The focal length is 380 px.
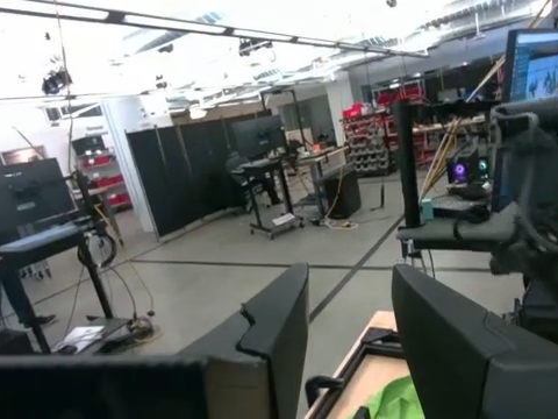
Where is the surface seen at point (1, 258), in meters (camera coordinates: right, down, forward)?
(-1.680, 0.303, 2.453)

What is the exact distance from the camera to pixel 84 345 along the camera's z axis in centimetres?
280.0

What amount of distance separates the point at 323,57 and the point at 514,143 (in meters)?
5.520

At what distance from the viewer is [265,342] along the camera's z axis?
0.062 metres

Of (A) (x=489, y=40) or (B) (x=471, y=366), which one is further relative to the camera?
(A) (x=489, y=40)

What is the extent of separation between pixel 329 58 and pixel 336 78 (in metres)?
0.298

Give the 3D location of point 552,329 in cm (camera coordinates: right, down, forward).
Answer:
(45.9, 20.3, 58.2)

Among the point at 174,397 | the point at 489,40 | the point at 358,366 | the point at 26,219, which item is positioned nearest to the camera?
the point at 174,397

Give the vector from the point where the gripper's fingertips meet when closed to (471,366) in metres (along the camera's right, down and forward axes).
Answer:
(0.011, 0.006, -0.049)

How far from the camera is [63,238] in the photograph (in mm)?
2664

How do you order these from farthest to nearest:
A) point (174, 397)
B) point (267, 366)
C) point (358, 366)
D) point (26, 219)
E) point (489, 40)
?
point (489, 40)
point (26, 219)
point (358, 366)
point (267, 366)
point (174, 397)

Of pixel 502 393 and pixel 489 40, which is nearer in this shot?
pixel 502 393

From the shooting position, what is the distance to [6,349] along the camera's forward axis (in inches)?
86.78

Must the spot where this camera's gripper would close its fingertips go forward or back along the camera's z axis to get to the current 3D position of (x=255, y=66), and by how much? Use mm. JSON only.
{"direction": "forward", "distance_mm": 5442}

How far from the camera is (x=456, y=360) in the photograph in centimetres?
6.4

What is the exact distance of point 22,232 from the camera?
273.7 cm

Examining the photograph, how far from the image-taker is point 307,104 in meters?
5.675

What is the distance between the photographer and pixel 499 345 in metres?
0.057

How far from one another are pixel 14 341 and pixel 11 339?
0.088 feet

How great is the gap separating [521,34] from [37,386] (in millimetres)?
1074

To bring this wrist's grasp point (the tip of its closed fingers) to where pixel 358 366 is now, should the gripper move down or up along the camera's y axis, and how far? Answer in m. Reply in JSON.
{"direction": "down", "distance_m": 0.410}

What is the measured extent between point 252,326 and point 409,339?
42 mm

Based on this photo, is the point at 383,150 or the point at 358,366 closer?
the point at 358,366

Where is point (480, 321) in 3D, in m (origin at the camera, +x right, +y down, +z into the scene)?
(0.037, 0.021, 0.066)

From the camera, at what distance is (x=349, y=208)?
478.2 cm

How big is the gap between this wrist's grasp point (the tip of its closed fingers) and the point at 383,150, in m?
5.500

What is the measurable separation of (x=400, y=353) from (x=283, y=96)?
203.14 inches
